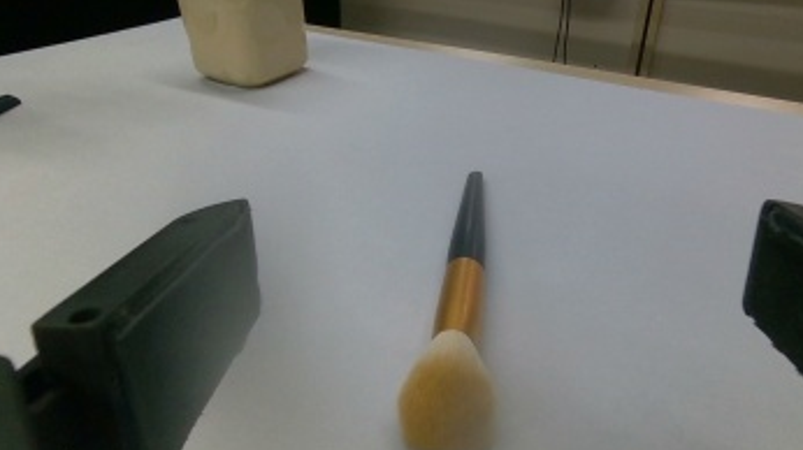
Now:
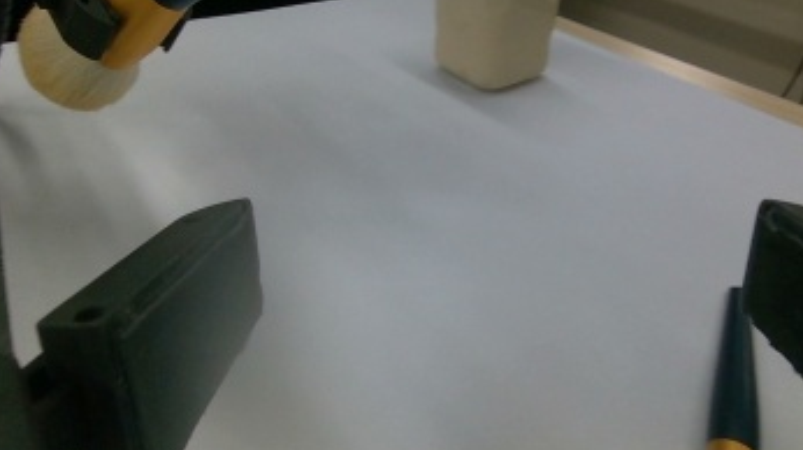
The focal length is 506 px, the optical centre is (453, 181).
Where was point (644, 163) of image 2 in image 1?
[401, 113]
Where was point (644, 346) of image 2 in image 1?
[403, 231]
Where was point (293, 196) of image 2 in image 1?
[40, 205]
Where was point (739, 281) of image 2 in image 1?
[479, 172]
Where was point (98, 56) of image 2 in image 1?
moved
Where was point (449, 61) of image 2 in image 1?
[208, 67]
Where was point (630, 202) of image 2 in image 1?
[389, 141]
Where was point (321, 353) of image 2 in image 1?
hidden
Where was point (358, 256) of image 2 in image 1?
[122, 234]
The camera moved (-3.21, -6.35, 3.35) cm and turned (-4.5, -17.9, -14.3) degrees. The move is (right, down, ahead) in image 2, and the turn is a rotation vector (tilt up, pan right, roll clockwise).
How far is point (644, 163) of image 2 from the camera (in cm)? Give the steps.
Match in image 1: (401, 113)
Lens distortion: small
Without the rotation = (401, 113) rotated by (4.5, 17.9, 14.3) degrees = (584, 79)
Shift in y = 79 - 163 = -84 px
Pixels from centre = 79 - 181 = -102 px
Depth = (focal length × move down - pixels from centre × move ahead) / shift = (506 × (-6.35) - (-102) × 3.35) / (-84) = (-3213.1 - (-341.7)) / (-84) = -2871.4 / (-84) = 34.2 cm
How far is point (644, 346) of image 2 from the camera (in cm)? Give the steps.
Match in image 1: (403, 231)
Lens distortion: small
Without the rotation = (403, 231) rotated by (4.5, 17.9, 14.3) degrees = (555, 198)
Shift in y = 198 - 346 = -148 px
Pixels from centre = 198 - 181 = 17 px
Depth = (focal length × move down - pixels from centre × move ahead) / shift = (506 × (-6.35) - 17 × 3.35) / (-148) = (-3213.1 - 56.95) / (-148) = -3270.05 / (-148) = 22.1 cm
